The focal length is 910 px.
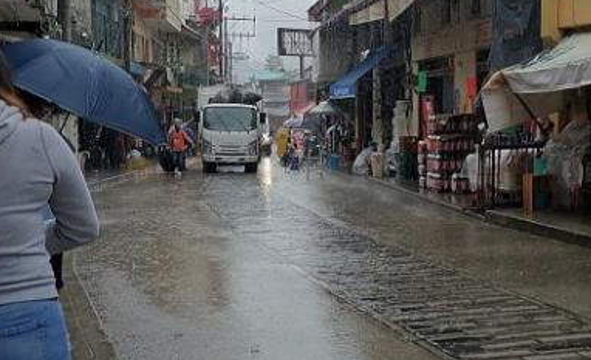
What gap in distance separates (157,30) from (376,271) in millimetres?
41480

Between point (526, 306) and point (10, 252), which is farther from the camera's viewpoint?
point (526, 306)

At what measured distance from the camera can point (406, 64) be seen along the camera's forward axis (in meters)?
25.9

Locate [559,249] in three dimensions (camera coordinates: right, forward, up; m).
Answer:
(3.37, 11.42, -0.89)

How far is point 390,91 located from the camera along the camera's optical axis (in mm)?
29204

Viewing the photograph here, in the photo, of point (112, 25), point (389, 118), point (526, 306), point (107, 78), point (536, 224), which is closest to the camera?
point (107, 78)

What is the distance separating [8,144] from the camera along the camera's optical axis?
249 cm

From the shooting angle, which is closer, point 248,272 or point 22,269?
point 22,269

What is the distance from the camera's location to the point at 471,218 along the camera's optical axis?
15.1 metres

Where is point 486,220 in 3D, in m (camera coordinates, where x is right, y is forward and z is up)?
(3.11, 14.64, -0.66)

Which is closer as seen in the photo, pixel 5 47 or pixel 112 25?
pixel 5 47

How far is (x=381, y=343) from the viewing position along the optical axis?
6.74m

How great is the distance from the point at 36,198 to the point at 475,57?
18.1 metres

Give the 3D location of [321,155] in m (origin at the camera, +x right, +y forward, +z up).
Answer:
(1.08, 38.05, 1.03)

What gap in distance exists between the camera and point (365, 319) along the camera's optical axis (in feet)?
25.0

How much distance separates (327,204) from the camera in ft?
58.4

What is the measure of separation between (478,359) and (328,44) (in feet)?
105

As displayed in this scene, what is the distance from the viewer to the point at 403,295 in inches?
340

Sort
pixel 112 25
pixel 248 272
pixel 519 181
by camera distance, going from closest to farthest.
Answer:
1. pixel 248 272
2. pixel 519 181
3. pixel 112 25

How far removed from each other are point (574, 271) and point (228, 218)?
7114 millimetres

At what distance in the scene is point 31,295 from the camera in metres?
2.52

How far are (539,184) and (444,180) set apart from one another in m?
4.45

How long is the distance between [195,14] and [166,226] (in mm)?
54584
